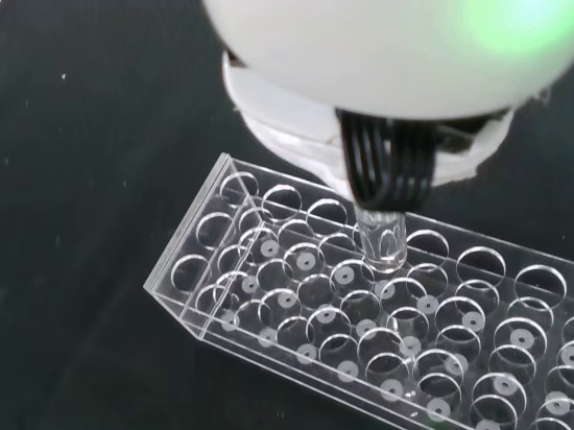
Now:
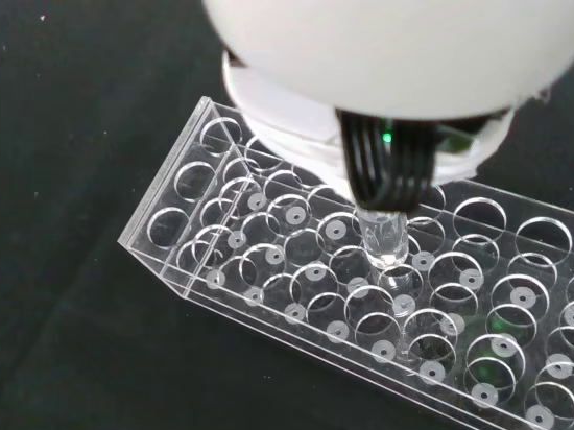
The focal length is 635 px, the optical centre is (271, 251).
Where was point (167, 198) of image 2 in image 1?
[189, 246]
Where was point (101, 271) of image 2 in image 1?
[121, 314]
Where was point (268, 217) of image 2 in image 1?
[284, 264]
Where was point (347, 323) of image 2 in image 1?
[357, 363]
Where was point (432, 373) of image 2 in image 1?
[438, 410]
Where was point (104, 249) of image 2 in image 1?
[124, 295]
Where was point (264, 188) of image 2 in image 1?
[278, 236]
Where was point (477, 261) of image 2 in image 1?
[479, 305]
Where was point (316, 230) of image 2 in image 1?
[329, 276]
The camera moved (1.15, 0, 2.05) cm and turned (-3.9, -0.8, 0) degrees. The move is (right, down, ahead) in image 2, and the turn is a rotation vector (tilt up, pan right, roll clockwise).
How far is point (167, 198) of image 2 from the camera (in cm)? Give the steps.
Match in image 1: (189, 246)
Lens distortion: small
With the camera's turn undone = (189, 246) rotated by (3.9, 0.8, 0) degrees = (198, 203)
Disparity in x = 198 - 167 = 31 px
Pixels from centre = 198 - 271 = -73 px
Depth = (focal length * move right - pixels from centre * move ahead) / disparity = (635 * 1.15 - (-73) * 2.05) / 31 = (730.25 - (-149.65)) / 31 = 879.9 / 31 = 28.4 cm
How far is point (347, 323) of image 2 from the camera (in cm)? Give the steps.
Match in image 1: (357, 363)
Lens distortion: small
With the camera's turn undone = (357, 363) rotated by (3.9, 0.8, 0) degrees = (365, 319)
Disparity in x = 365 - 347 = 18 px
Pixels from centre = 365 - 271 = 94 px
Depth = (focal length * move right - pixels from centre * move ahead) / disparity = (635 * 1.15 - 94 * 2.05) / 18 = (730.25 - 192.7) / 18 = 537.55 / 18 = 29.9 cm
